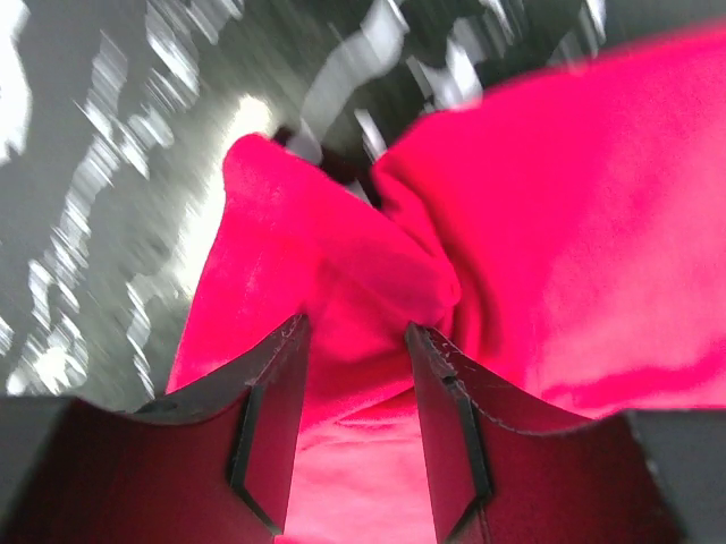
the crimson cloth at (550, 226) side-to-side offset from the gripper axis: 0.05 m to the right
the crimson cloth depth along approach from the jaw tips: 0.01 m
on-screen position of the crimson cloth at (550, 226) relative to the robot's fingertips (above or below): above
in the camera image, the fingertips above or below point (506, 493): above
